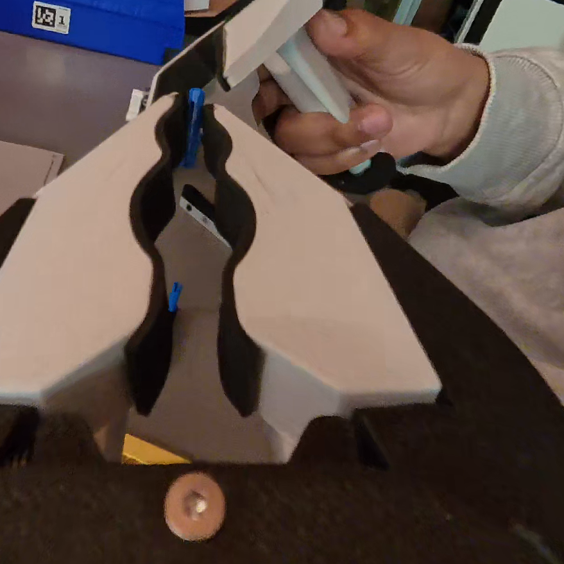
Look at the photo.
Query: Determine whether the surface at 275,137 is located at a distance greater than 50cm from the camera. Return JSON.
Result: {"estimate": false}
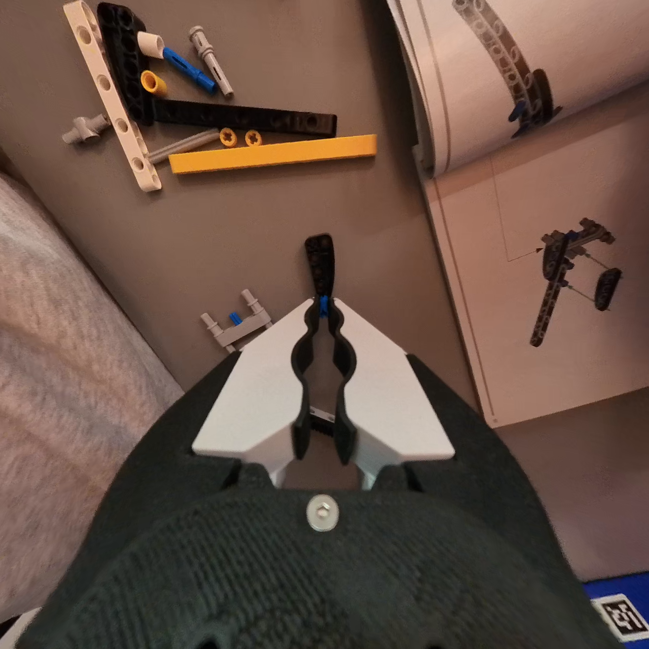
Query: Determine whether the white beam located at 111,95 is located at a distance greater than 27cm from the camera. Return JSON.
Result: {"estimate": false}
